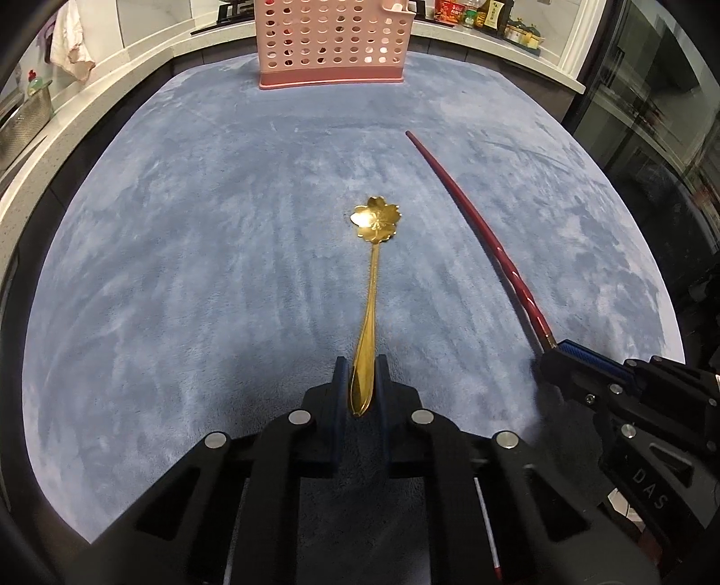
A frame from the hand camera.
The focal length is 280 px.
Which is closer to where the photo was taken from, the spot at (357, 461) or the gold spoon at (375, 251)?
The spot at (357, 461).
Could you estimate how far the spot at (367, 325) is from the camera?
13.5 cm.
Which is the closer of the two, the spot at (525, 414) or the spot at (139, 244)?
The spot at (525, 414).
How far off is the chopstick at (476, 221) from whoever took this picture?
17.0 cm.
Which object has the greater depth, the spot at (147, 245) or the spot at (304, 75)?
The spot at (304, 75).
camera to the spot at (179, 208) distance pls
15.9 cm.
